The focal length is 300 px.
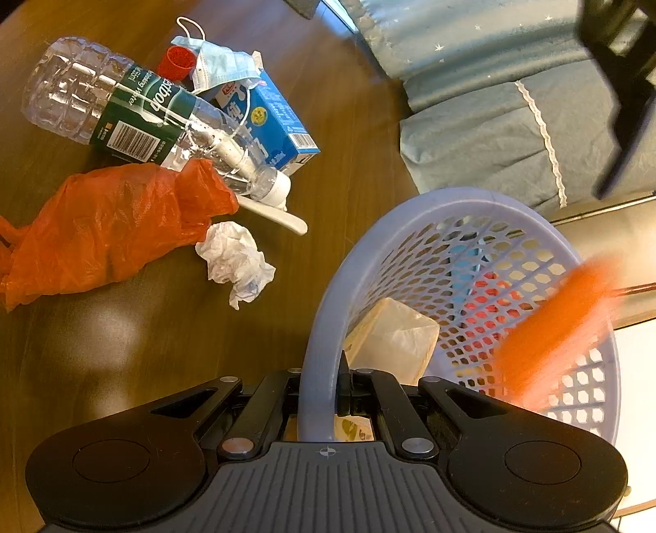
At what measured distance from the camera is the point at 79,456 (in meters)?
0.053

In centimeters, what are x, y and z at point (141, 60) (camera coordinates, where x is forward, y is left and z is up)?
(20.6, 13.8, 24.4)

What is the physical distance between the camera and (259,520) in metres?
0.043

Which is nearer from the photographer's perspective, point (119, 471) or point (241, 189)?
point (119, 471)

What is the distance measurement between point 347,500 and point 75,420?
19.2 centimetres

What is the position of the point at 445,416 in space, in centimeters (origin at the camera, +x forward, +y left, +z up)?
(7.1, -4.4, -2.9)

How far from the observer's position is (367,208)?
0.442m

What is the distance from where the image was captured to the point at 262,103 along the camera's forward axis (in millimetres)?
220

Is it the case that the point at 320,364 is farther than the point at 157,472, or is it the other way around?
the point at 320,364

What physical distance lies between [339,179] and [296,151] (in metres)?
0.192

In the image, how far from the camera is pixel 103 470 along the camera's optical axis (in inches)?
1.98

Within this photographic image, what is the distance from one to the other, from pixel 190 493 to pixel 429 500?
0.044 meters

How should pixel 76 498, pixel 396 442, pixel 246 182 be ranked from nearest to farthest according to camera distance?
pixel 76 498 < pixel 396 442 < pixel 246 182

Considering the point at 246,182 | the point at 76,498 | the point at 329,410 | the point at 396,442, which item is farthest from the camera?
the point at 246,182

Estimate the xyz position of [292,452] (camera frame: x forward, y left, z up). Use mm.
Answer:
(61, -2, -30)

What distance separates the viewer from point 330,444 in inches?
2.45

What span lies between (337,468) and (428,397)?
44mm

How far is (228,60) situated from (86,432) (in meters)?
0.283

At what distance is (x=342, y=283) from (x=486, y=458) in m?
0.073

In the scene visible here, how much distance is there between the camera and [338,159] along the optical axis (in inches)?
16.53

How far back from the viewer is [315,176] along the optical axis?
1.151 ft

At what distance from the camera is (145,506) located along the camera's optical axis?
43mm

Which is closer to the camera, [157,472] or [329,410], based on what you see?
[157,472]
